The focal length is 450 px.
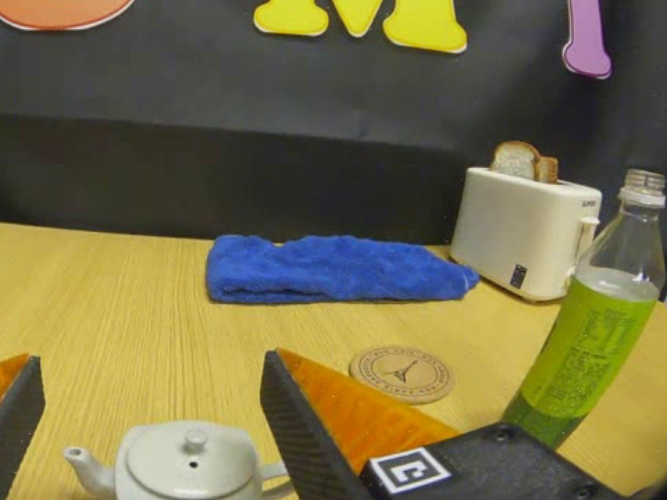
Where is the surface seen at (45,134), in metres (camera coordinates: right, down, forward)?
(-0.390, -0.180, 0.495)

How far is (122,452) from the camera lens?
0.437 feet

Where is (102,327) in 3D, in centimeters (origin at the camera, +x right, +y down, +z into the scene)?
(-18.4, 7.9, 32.8)

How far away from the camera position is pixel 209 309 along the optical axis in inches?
16.02

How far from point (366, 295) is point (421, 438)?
0.372 m

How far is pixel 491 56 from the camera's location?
62.1 cm

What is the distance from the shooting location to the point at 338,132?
59.9cm

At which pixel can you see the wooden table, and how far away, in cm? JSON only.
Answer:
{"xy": [97, 314], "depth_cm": 34.4}

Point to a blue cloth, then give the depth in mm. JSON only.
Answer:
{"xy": [331, 270], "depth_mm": 495}

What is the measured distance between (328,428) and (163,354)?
9.53 inches

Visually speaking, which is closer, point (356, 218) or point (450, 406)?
point (450, 406)

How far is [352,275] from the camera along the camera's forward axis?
48.9 cm

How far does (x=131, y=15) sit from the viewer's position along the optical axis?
0.488m

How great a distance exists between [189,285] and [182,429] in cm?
32.1

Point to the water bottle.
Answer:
(591, 317)

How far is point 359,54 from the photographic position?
580 mm

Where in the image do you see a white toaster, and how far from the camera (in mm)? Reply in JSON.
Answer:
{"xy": [524, 228], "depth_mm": 525}

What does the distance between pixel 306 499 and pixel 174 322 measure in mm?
295

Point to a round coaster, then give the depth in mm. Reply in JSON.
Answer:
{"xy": [402, 374], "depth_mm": 343}

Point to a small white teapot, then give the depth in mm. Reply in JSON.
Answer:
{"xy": [184, 484], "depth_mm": 124}

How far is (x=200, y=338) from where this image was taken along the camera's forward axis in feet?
1.153

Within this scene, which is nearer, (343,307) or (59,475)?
(59,475)

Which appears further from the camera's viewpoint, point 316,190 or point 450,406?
point 316,190
